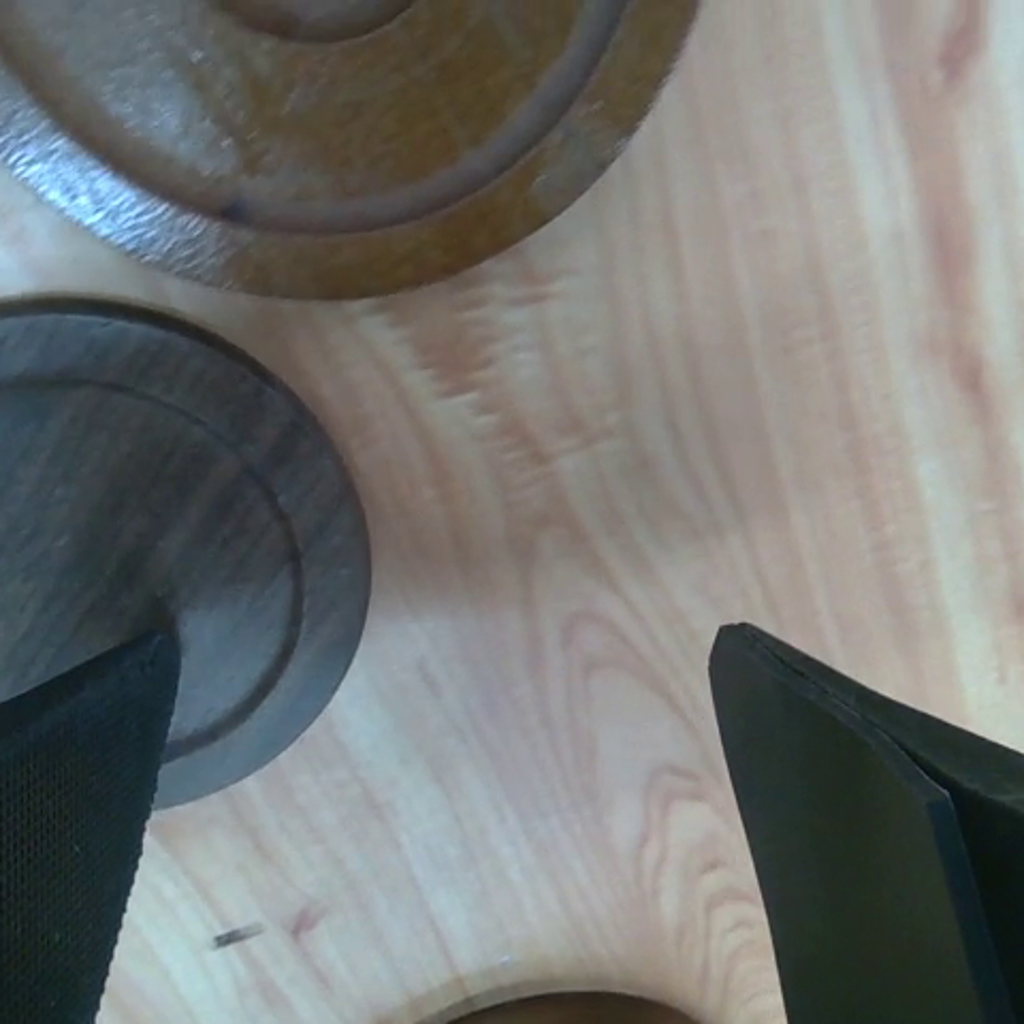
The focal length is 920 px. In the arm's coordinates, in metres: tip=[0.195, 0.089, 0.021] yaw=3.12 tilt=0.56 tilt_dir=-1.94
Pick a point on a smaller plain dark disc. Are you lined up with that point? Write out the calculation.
Smaller plain dark disc: at (62, 489)
Spot straight below the gripper: (425, 595)
Offset right in the picture: about -0.057 m
Offset up in the picture: about 0.024 m
Picture right, in the arm's axes = (cos(yaw), sin(yaw)) = (cos(3.12), sin(3.12)) = (-1.000, 0.022)
Picture up, in the arm's axes = (-sin(yaw), cos(yaw)) = (-0.022, -1.000)
Move = offset right * picture right + offset up * picture up = -0.057 * (-1.000, 0.022) + 0.024 * (-0.022, -1.000) = (0.056, -0.025) m
Target = tip + move = (0.195, 0.089) + (0.056, -0.025) = (0.251, 0.064) m
Distance to move = sqrt(0.056^2 + (-0.025)^2) = 0.061 m
Lined up (within 0.02 m)? 0.061 >= 0.02, so no
